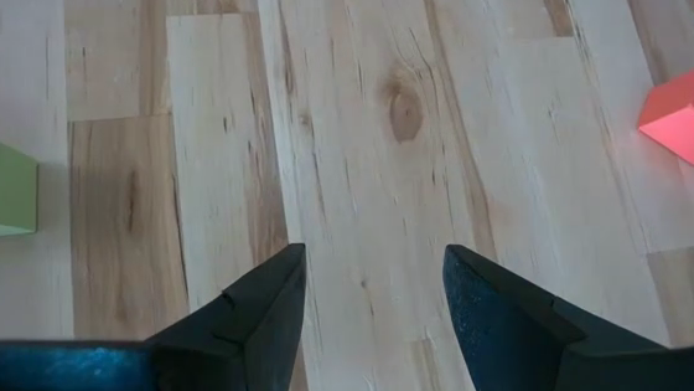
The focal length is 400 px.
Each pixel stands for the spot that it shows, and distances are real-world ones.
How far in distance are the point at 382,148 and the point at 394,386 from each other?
0.348ft

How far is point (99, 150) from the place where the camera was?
0.17 m

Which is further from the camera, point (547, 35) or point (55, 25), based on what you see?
point (547, 35)

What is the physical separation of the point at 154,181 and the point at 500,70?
0.18 m

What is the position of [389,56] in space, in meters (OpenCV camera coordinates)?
(0.022, -0.070, 0.203)

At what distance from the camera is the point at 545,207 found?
20.1 centimetres

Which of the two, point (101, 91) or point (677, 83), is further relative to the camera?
point (677, 83)

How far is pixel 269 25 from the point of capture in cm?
19.6

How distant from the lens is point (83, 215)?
164 millimetres

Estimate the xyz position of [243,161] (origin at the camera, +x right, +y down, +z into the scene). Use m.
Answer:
(-0.046, -0.015, 0.179)

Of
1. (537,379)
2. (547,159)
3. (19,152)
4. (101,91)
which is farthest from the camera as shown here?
(547,159)

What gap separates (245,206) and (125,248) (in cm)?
5.1

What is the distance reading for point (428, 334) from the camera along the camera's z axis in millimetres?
177

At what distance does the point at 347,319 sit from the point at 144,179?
0.11 metres

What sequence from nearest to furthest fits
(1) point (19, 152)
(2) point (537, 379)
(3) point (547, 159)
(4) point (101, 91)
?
1. (2) point (537, 379)
2. (1) point (19, 152)
3. (4) point (101, 91)
4. (3) point (547, 159)

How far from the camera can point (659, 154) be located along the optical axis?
0.721 feet

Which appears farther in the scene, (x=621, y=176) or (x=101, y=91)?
(x=621, y=176)

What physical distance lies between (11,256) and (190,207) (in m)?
0.07

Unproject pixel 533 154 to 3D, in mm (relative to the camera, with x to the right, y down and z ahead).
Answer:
(96, -21, 206)

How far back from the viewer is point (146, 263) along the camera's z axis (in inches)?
6.45

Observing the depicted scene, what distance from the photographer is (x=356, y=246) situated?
0.18m

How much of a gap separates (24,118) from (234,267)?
109mm

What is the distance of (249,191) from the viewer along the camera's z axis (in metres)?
0.18
